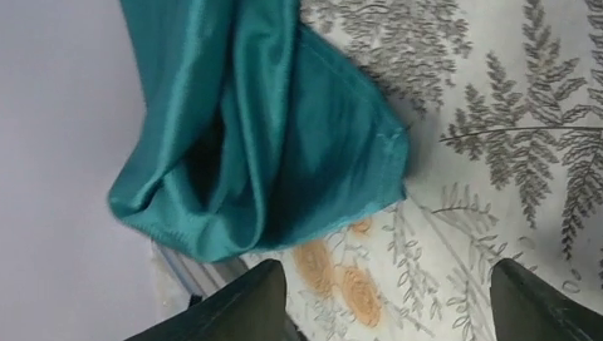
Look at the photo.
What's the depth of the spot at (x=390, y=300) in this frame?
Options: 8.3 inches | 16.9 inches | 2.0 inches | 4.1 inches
8.3 inches
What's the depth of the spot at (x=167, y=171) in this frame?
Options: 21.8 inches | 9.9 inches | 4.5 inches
9.9 inches
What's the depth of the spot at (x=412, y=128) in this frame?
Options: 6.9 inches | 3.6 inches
6.9 inches
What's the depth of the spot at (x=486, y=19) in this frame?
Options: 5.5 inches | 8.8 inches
5.5 inches
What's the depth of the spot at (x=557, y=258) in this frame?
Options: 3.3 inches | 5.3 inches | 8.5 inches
5.3 inches
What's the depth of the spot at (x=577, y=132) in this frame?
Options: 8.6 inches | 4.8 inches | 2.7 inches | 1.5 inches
4.8 inches
